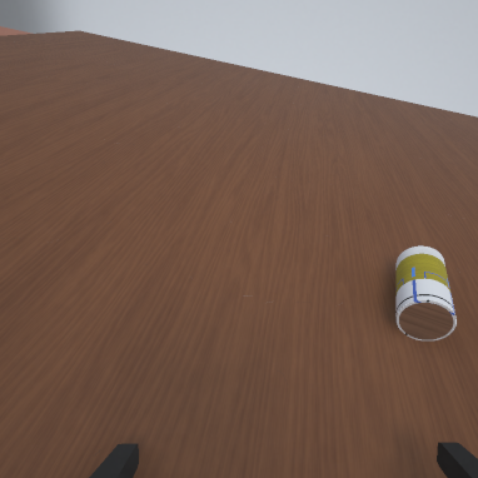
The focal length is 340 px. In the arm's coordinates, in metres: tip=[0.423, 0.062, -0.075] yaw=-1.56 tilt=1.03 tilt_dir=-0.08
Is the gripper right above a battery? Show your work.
Battery: pixel (423, 295)
Where the gripper would land if it went straight down: (281, 467)
Error right in the picture ~ 0.066 m
Error up in the picture ~ 0.067 m
Picture right, in the arm's axes = (cos(yaw), sin(yaw)) = (cos(-1.56), sin(-1.56)) = (0.011, -1.000)
Picture up, in the arm's axes = (-sin(yaw), cos(yaw)) = (1.000, 0.011)
Move = error right * picture right + error up * picture up = 0.066 * (0.011, -1.000) + 0.067 * (1.000, 0.011) = (0.068, -0.065) m
Goal = tip + move = (0.423, 0.062) + (0.068, -0.065) = (0.491, -0.003) m
Distance to move = sqrt(0.068**2 + (-0.065)**2) = 0.094 m
Lined up (within 0.02 m)? 0.094 >= 0.02, so no
